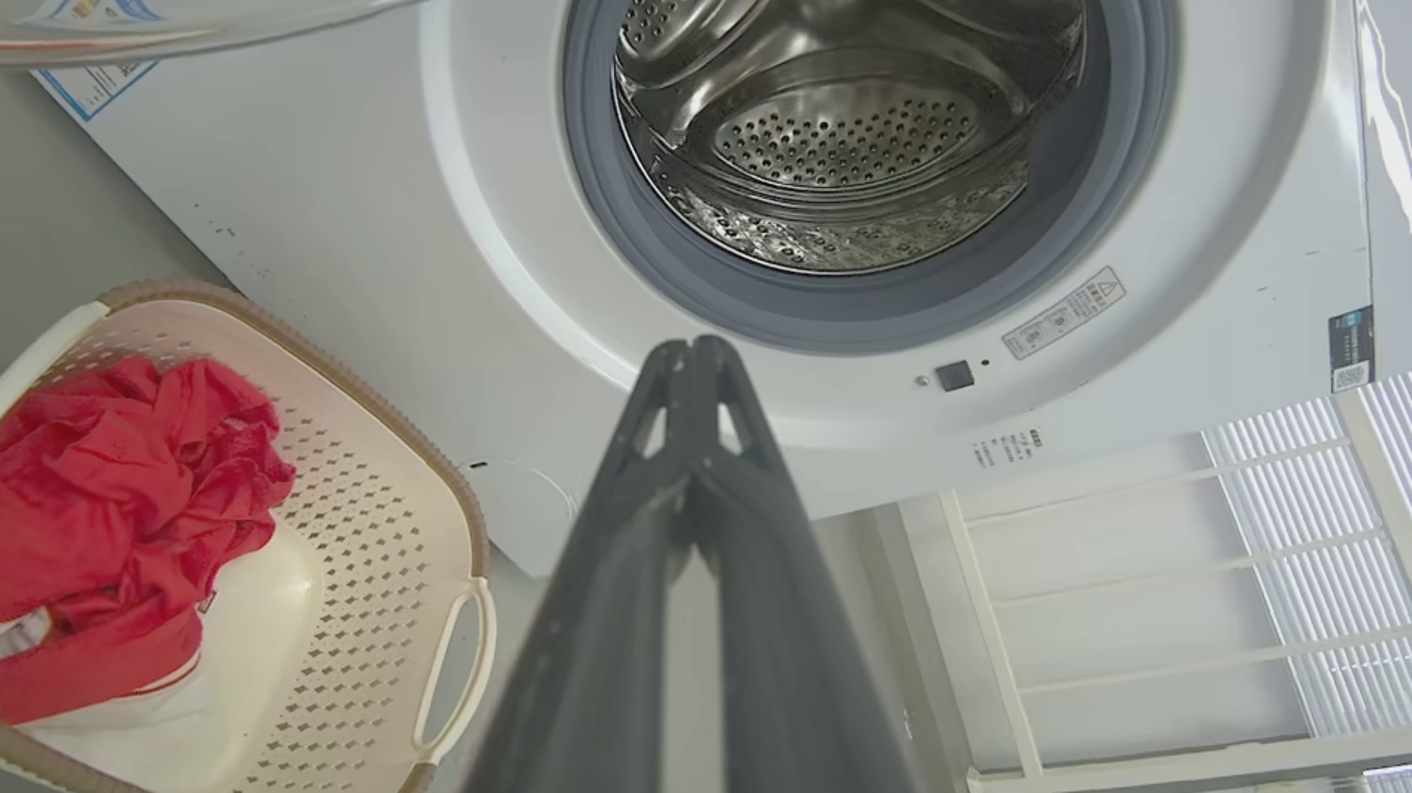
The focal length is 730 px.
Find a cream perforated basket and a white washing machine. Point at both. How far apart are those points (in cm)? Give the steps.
Cream perforated basket: pixel (298, 775), depth ≈ 43.3 cm
White washing machine: pixel (1088, 111), depth ≈ 41.9 cm
Gap across the image ≈ 61.5 cm
Depth gap = 43.3 - 41.9 = 1.4 cm
Straight-line distance = √(gap across the image² + depth gap²) = √(61.5² + 1.4²) = 61.5 cm
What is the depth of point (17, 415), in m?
0.351
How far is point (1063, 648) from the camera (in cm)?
181.9
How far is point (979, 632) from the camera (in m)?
1.928
